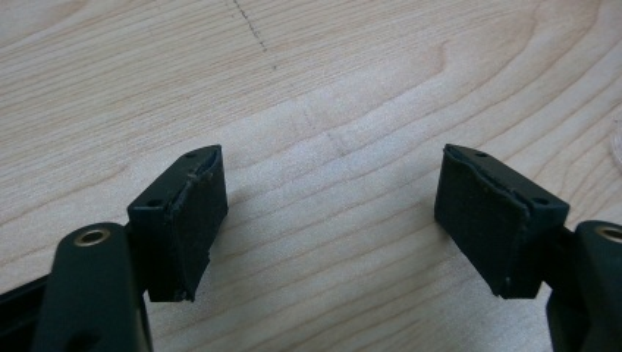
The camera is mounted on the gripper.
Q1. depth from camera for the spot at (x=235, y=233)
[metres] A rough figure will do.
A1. 0.10 metres.

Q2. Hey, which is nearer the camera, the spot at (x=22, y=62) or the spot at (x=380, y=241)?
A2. The spot at (x=380, y=241).

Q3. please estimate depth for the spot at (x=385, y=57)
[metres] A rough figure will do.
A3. 0.13 metres.

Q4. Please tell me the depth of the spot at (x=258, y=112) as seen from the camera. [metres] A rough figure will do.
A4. 0.12 metres.

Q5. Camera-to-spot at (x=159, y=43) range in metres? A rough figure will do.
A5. 0.13 metres.

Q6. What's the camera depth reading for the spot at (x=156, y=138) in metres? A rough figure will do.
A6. 0.11 metres.

